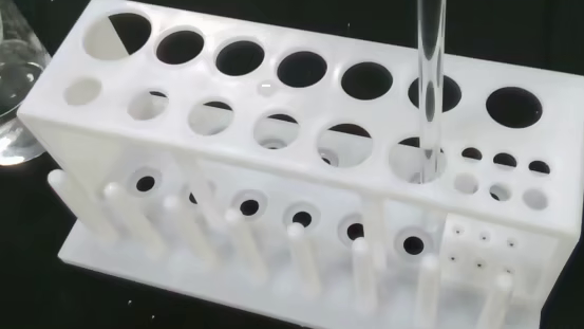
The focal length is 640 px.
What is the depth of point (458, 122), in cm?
25.3
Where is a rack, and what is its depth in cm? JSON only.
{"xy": [317, 169], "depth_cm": 24.1}
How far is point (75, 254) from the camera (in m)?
0.325
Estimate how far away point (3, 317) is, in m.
0.314
